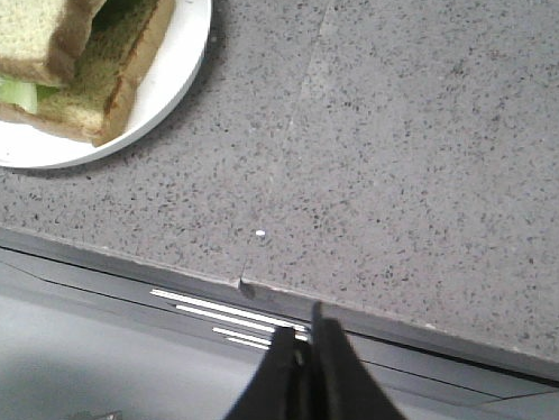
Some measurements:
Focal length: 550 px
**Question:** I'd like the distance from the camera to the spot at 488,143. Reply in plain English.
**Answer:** The spot at 488,143 sits about 28.8 cm away.

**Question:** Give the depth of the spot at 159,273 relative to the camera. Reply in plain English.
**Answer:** 30.3 cm or so.

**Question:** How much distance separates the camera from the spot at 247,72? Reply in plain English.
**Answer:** 32.4 cm, roughly.

